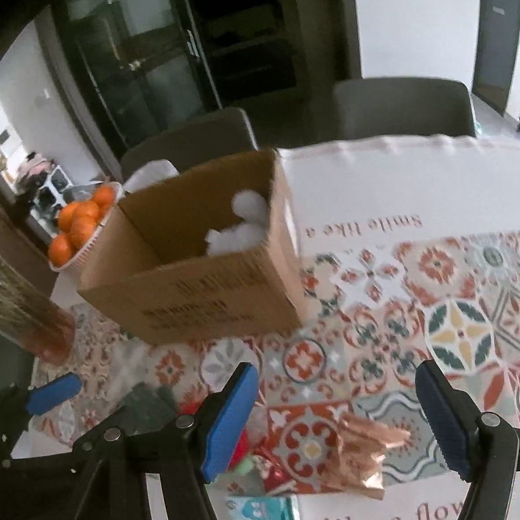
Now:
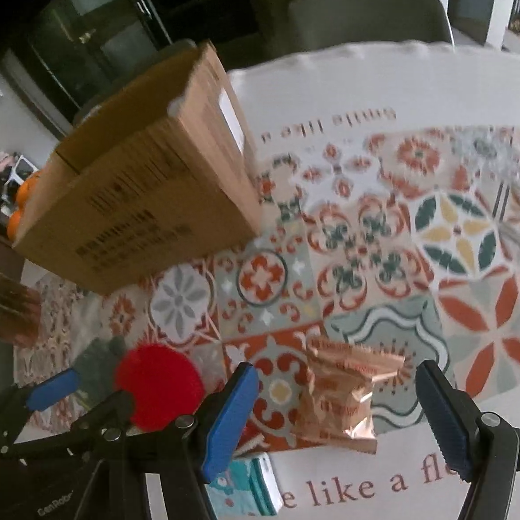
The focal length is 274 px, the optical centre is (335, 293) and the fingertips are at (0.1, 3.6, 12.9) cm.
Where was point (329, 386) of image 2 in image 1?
[353, 449]
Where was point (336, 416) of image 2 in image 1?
[357, 470]
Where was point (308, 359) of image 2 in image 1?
[338, 428]
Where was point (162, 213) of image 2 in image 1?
[233, 304]
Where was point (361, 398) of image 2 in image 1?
[376, 459]
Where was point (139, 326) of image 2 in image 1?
[188, 381]
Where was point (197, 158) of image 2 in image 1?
[275, 276]
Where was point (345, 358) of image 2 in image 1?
[368, 430]
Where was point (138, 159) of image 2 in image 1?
[227, 268]
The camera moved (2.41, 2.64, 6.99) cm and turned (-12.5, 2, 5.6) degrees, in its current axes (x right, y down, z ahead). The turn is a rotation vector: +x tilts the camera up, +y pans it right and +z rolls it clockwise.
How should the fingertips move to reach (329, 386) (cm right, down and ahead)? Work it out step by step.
Match in image 1: (353, 449)
Lens distortion: too large to triangulate
Depth ≈ 17.6 cm
Right of the camera ≈ -0.4 cm
Down from the camera ≈ 6.2 cm
From the fingertips = (right, down, depth) − fingertips = (-0.4, 6.2, 17.6) − (0.1, 3.6, 12.9) = (-0.5, 2.6, 4.7) cm
Between the fingers? no
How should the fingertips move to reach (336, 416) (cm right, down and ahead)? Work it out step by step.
Match in image 1: (357, 470)
Lens distortion: too large to triangulate
Depth ≈ 17.0 cm
Right of the camera ≈ 0.1 cm
Down from the camera ≈ 8.2 cm
From the fingertips = (right, down, depth) − fingertips = (0.1, 8.2, 17.0) − (0.1, 3.6, 12.9) = (0.0, 4.6, 4.1) cm
Between the fingers? no
